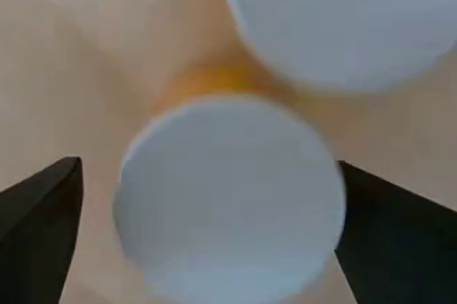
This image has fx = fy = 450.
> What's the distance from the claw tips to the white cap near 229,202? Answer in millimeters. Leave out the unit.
19
